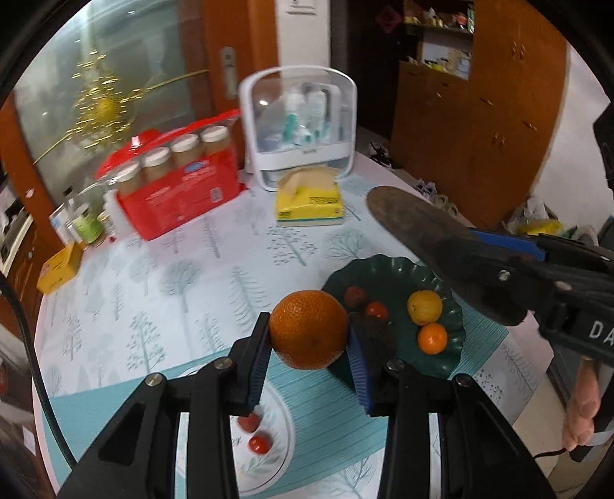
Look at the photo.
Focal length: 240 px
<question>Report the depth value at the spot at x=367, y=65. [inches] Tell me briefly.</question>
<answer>Roughly 84.1 inches from the viewpoint.</answer>
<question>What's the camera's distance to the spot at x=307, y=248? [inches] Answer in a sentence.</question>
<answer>It's roughly 17.6 inches from the lens.</answer>
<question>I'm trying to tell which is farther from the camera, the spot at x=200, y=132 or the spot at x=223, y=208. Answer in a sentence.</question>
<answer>That's the spot at x=223, y=208.</answer>
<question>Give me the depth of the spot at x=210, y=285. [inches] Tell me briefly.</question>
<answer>About 15.7 inches.</answer>
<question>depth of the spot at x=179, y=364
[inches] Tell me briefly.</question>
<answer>11.9 inches, roughly.</answer>
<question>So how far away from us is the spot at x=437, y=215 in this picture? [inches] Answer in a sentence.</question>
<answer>The spot at x=437, y=215 sits about 4.5 inches away.</answer>
